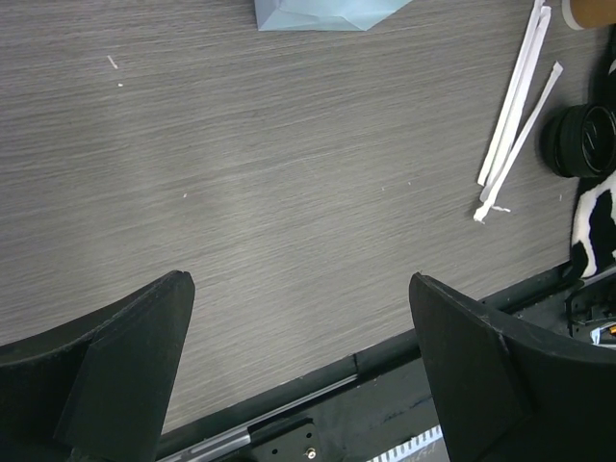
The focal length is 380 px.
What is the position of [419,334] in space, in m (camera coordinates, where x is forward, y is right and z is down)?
(0.136, 0.040, 0.037)

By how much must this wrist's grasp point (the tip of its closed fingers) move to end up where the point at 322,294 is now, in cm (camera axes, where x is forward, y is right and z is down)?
(25.3, 1.8, 4.6)

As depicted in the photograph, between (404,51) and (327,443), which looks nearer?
(404,51)

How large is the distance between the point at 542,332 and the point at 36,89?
13.95 inches

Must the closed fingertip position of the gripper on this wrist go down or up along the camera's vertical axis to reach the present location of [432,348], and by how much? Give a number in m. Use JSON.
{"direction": "down", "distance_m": 0.019}

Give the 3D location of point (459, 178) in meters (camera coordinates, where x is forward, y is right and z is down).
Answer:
(0.445, 0.178, -0.064)

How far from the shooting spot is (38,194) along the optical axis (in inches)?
11.63

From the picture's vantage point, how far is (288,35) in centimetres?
34.7

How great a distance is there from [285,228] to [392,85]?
0.188m

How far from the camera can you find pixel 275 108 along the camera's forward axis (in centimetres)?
35.4

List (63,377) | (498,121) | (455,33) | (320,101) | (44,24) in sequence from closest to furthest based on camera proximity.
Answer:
1. (63,377)
2. (44,24)
3. (320,101)
4. (455,33)
5. (498,121)

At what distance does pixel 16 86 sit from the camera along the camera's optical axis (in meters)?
0.280

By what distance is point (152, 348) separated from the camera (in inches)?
4.31

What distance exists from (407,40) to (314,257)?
247 mm

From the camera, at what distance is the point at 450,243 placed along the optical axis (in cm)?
45.5

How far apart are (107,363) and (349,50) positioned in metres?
0.366

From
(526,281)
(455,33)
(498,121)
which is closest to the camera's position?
(455,33)

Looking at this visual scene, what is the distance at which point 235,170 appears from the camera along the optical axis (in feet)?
1.144

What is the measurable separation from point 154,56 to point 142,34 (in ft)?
0.060

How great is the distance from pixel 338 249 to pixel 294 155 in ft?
0.357

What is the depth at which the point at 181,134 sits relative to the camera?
0.327 metres

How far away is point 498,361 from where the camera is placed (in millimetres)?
81

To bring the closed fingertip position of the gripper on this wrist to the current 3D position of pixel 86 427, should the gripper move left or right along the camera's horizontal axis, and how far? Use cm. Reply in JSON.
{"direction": "left", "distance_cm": 4.2}

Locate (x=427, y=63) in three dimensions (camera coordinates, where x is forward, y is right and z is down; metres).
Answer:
(0.406, 0.129, -0.184)

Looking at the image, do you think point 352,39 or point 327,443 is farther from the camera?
point 327,443

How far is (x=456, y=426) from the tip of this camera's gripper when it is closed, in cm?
7.3

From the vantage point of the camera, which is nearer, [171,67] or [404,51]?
[171,67]
